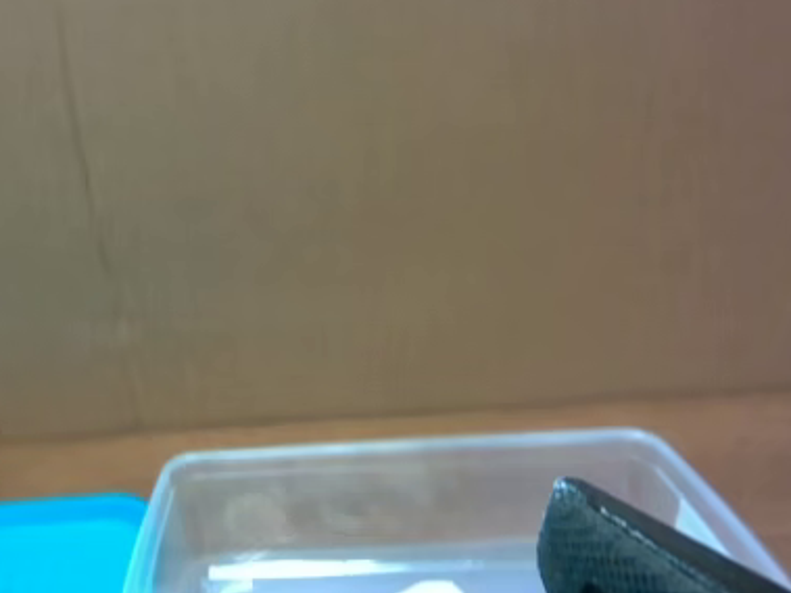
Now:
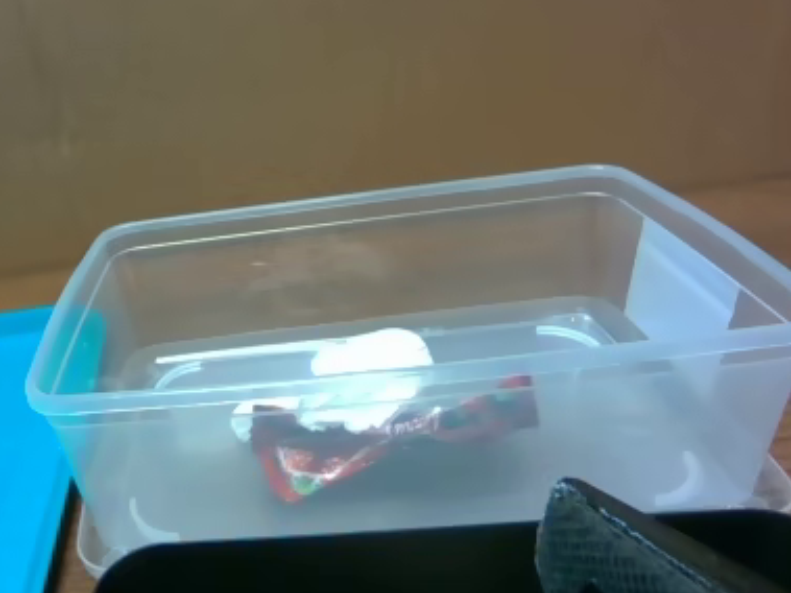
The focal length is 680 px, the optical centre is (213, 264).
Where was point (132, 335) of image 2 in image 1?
[188, 546]
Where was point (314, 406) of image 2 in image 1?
out of view
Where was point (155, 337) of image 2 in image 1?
[209, 547]
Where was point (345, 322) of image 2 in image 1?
[391, 545]
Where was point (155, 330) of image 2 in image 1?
[209, 541]
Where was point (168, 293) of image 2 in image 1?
[225, 514]
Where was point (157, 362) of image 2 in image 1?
[211, 577]
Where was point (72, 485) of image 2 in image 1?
out of view
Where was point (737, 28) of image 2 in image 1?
[769, 252]
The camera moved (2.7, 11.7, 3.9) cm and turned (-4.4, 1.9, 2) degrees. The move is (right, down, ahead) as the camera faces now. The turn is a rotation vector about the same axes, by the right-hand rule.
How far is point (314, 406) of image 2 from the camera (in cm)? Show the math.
In image 1: out of view, so can't triangulate
Depth: about 25.7 cm
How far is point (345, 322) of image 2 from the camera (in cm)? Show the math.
In image 1: (391, 545)
Lens distortion: small
With the camera's turn undone = (391, 545) rotated by (4.4, -1.9, -2) degrees = (371, 478)
Parallax in y = 478 - 322 = 156 px
Pixels from centre = 478 - 264 = 214 px
Depth = (focal length * move down - pixels from centre * move ahead) / parallax = (680 * 11.7 - 214 * 3.9) / 156 = (7956 - 834.6) / 156 = 7121.4 / 156 = 45.6 cm
